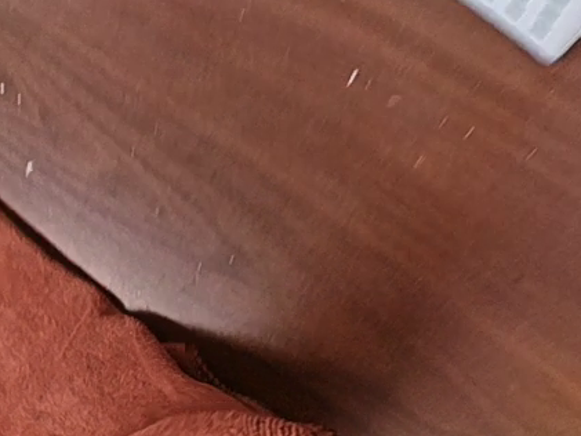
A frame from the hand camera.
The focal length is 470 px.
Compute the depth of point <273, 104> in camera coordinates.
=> 0.230 meters or so.
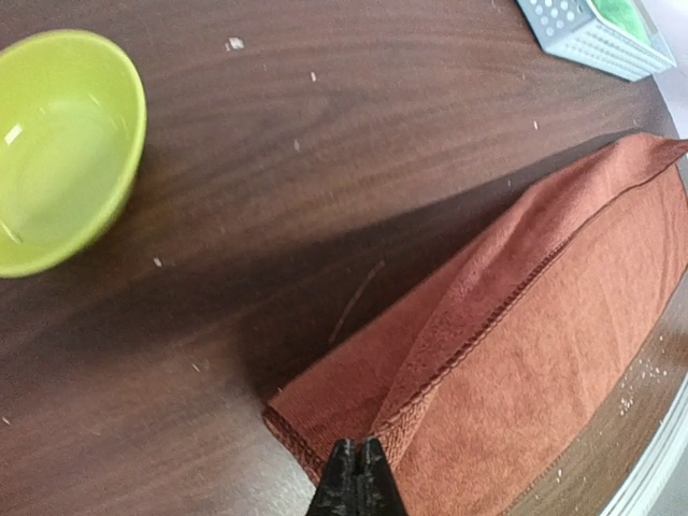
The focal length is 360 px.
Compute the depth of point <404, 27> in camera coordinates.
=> 0.238 meters or so.
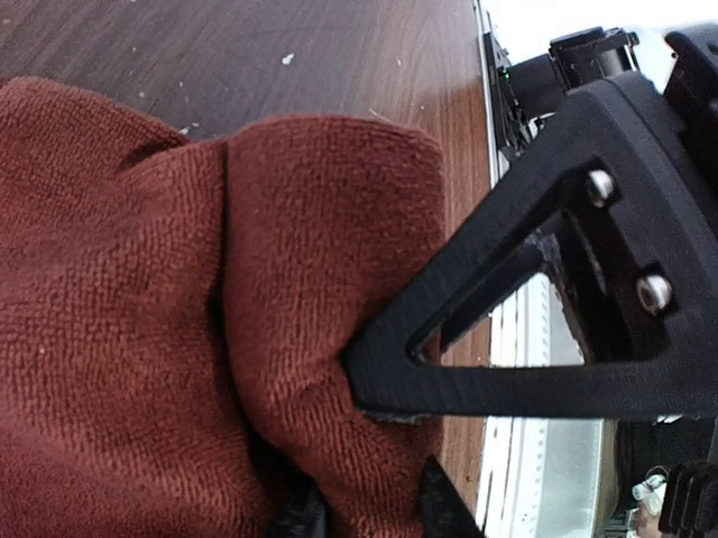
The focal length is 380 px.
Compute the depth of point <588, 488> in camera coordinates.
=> 0.465 meters or so.
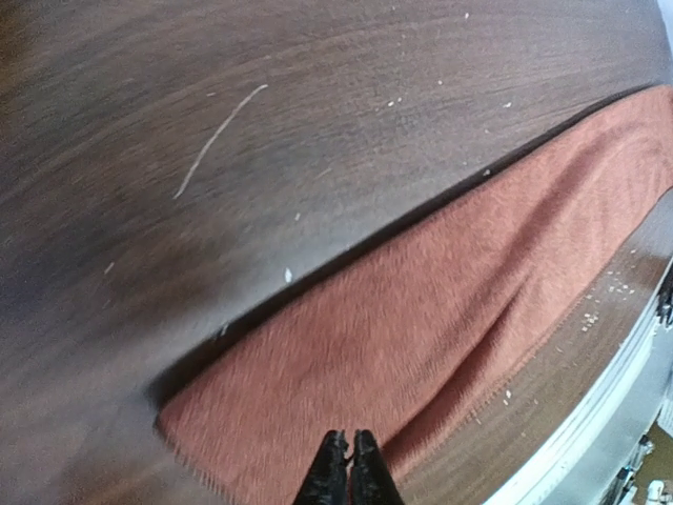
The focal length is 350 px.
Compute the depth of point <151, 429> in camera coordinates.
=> 0.127 meters or so.
